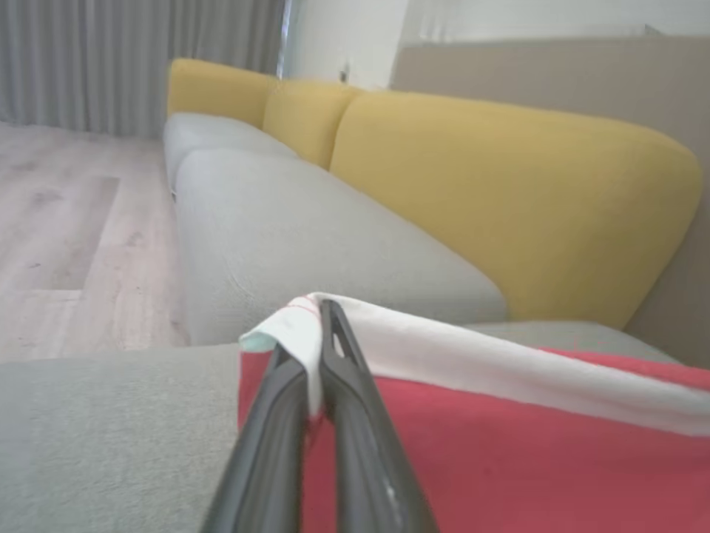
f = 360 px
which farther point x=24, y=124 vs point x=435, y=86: Point x=24, y=124
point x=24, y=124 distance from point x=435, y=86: 3.04 m
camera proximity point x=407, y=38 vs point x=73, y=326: Point x=73, y=326
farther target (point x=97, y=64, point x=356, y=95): Point x=97, y=64
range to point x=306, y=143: 1.74 m
